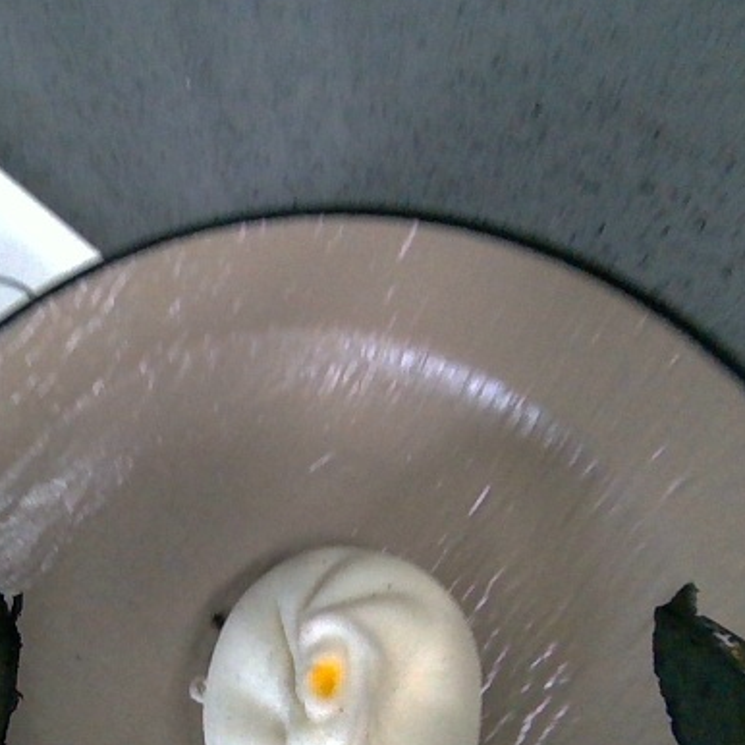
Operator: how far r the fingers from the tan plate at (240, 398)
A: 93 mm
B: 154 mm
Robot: A
